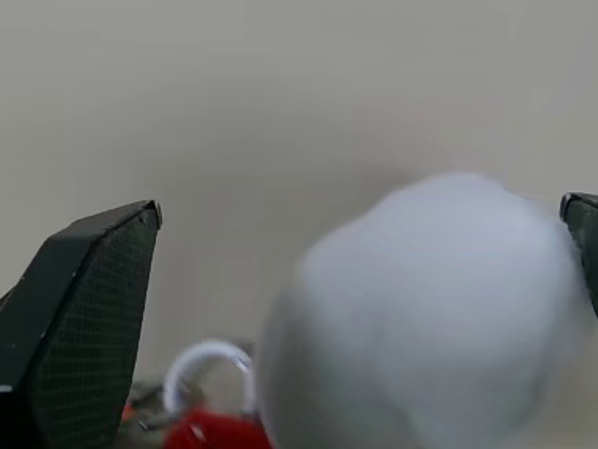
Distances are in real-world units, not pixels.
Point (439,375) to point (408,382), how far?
Approximately 0.005 m.

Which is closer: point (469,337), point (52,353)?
Point (52,353).

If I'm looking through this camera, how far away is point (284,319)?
Approximately 0.101 m.

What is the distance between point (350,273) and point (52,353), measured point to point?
Approximately 0.047 m.

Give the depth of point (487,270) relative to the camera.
Approximately 0.093 m.

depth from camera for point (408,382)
Approximately 0.093 m.

